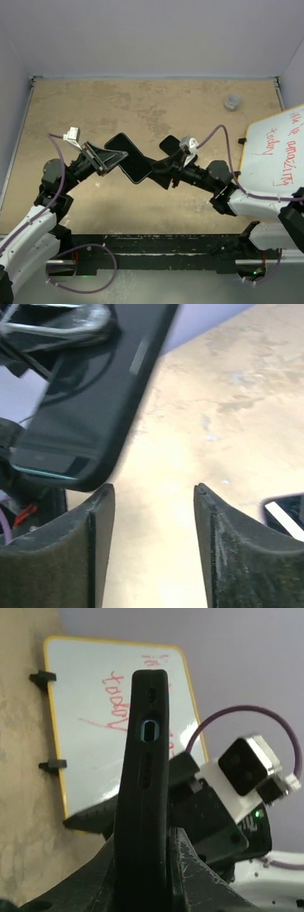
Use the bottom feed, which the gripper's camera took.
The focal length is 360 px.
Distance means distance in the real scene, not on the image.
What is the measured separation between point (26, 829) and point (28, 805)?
0.036 metres

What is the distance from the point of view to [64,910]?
0.218 feet

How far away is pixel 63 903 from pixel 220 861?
21.8cm

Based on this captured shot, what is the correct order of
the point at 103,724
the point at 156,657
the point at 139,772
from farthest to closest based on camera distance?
the point at 156,657, the point at 103,724, the point at 139,772

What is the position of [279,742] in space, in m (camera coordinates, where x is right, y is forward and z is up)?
(0.281, 0.773, 0.039)

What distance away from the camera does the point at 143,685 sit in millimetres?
115

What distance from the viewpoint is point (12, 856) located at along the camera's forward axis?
44.5 centimetres

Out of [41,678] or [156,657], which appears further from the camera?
[156,657]

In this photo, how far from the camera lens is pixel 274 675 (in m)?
0.761

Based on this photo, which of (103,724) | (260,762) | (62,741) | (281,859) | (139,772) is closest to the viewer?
(139,772)

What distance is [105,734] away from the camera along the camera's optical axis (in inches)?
24.41

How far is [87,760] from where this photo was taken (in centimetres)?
59.4

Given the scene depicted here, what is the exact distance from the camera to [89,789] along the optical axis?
1.904 ft

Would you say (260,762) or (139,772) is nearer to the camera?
(139,772)

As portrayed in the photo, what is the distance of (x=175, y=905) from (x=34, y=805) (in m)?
0.485

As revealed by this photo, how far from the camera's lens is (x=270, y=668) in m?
0.762

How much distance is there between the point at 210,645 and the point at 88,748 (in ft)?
1.231

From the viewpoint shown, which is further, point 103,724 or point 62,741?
point 103,724

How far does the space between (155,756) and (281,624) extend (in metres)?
0.761

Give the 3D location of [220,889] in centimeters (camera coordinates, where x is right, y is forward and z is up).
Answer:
(1.6, 8.1, -3.0)

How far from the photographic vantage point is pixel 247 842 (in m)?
0.271

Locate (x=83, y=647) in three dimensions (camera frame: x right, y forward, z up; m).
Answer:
(-0.122, 0.656, 0.201)

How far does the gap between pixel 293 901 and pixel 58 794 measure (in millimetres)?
396
